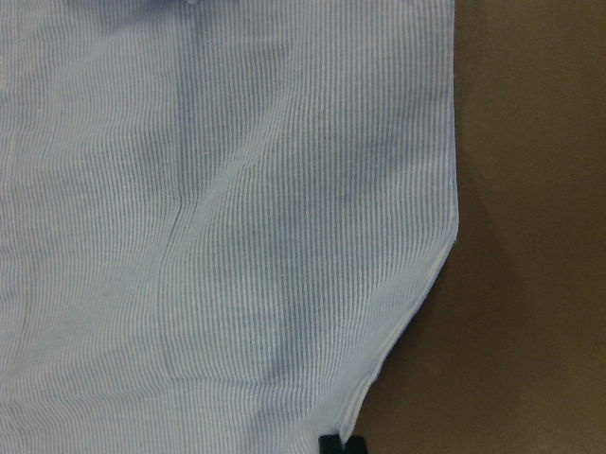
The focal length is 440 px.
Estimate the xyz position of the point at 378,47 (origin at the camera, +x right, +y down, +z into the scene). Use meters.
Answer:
(0.036, -0.086, 0.212)

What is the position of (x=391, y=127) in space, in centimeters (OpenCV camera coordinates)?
(4.2, -4.7, 21.1)

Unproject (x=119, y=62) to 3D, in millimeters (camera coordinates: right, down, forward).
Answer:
(-103, -91, 245)

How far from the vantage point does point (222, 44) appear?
0.230m

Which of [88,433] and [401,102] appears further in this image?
[88,433]

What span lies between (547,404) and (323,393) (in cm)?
10.5

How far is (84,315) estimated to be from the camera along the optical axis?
236mm

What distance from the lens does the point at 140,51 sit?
24.1 cm

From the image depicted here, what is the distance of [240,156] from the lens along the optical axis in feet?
0.739

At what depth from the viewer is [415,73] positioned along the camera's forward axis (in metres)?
0.209

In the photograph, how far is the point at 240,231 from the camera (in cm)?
21.4

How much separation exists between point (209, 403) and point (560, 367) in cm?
17.3

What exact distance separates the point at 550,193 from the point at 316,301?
0.399 ft

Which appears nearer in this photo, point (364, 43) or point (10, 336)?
point (364, 43)

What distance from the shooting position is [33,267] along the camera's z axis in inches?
9.76

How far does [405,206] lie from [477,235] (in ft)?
0.120

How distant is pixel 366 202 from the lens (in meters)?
0.216

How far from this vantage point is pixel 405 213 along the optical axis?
0.214m

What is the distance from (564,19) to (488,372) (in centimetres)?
17.0

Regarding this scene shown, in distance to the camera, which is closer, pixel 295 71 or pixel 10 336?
pixel 295 71

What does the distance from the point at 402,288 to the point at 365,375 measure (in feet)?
0.169
